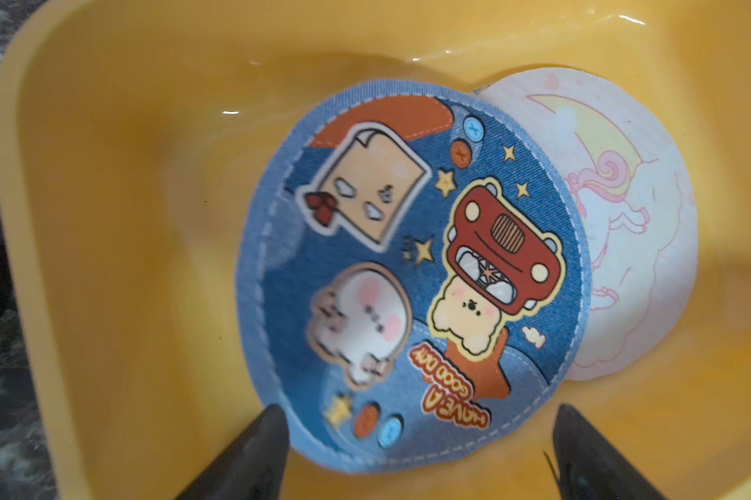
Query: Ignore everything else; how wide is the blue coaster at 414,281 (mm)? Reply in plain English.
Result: For the blue coaster at 414,281, the width is 171mm.
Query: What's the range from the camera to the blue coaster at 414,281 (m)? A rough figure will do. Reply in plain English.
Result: The camera sees the blue coaster at 414,281 at a depth of 0.15m.
